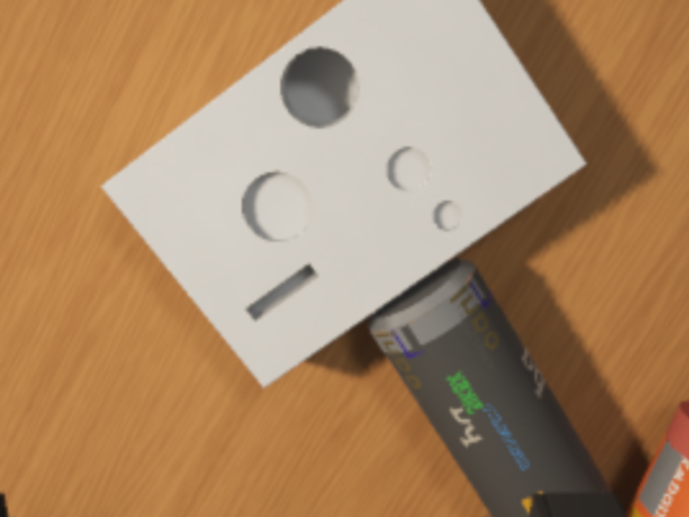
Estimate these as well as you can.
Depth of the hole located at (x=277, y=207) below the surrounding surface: 0.2 in
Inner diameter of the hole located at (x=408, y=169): 0.7 in
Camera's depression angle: 77 degrees
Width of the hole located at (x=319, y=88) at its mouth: 1.2 in
